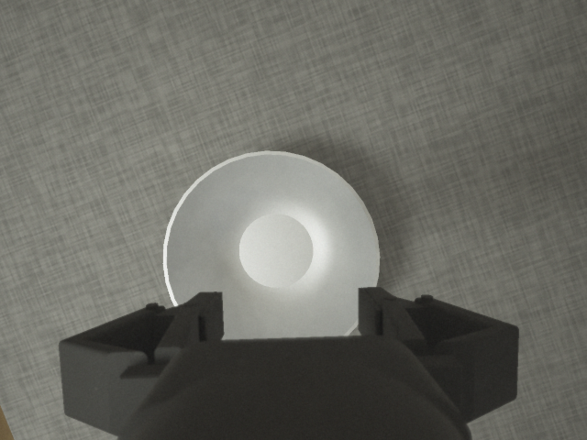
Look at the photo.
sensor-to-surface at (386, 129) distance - 31.1 cm
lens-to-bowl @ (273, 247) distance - 31.5 cm
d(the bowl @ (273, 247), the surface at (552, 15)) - 36.2 cm
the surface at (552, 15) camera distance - 30.2 cm
